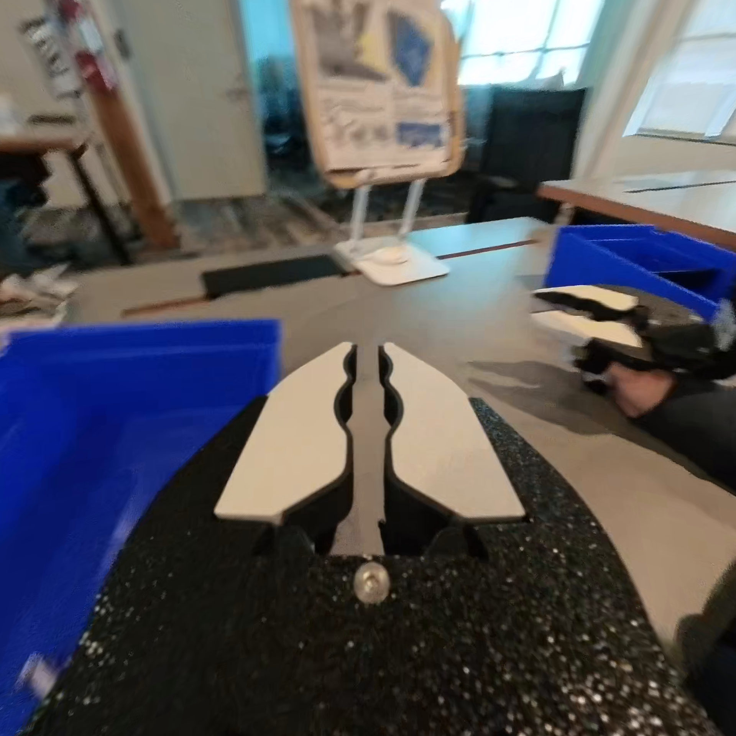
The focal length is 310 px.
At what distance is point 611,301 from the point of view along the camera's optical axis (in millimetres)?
311

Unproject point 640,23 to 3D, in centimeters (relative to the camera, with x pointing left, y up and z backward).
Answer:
(-258.6, 326.2, -292.7)

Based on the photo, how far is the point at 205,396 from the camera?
12.42 inches

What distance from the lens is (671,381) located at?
1.023 feet

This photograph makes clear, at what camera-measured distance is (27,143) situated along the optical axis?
3.522ft

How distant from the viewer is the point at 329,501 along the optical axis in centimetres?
6.9

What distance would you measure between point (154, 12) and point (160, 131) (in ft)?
2.553

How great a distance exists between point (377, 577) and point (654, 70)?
503.5 cm

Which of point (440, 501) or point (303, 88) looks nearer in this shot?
point (440, 501)

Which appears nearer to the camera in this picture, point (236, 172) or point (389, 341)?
point (389, 341)

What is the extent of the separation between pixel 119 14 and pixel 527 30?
4.228m

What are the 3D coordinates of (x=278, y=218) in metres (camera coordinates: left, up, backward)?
(0.870, 1.448, -2.988)

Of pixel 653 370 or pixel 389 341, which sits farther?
pixel 389 341

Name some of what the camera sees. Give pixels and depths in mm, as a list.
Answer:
- grey table (438,338): 451 mm
- white stand (398,263): 631 mm
- blue bin (119,398): 298 mm

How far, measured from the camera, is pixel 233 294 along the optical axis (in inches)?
20.19

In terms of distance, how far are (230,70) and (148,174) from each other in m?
1.788

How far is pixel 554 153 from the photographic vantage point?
144.0 cm

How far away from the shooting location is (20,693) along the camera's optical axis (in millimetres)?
170
